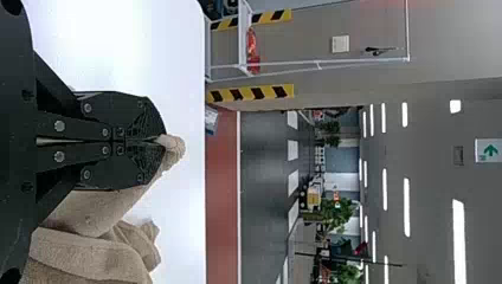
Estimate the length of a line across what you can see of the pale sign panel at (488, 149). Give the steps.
Actual size ≈ 22.3 cm
Edges: (488, 139), (488, 162)
Apparent size = 162 - 139 = 23 px
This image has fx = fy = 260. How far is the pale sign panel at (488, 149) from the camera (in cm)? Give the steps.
Depth = focal length * actual size / apparent size = 260 * 22.3 / 23 = 252.1 cm
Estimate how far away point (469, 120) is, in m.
3.079
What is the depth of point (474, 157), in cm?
299.3
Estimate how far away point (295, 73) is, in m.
2.019
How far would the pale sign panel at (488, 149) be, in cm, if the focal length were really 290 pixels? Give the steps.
Depth = focal length * actual size / apparent size = 290 * 22.3 / 23 = 281.2 cm
